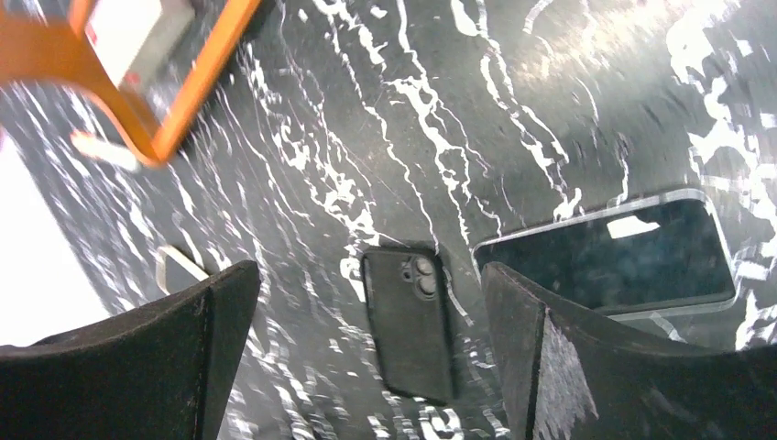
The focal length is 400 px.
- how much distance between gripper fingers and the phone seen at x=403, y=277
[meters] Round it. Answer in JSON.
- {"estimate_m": 0.19}
